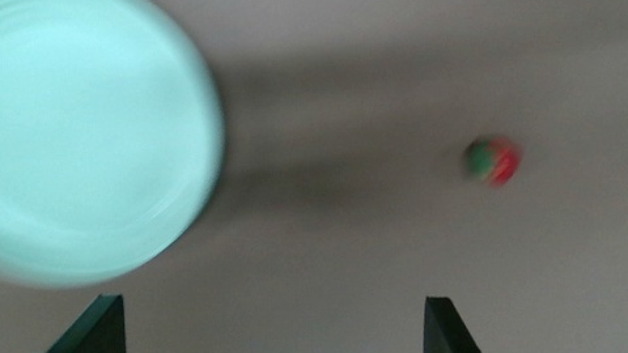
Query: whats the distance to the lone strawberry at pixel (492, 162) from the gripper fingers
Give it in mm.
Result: 240 millimetres
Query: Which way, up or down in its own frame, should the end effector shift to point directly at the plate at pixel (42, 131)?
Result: up
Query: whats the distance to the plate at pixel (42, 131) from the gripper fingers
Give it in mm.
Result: 241 millimetres
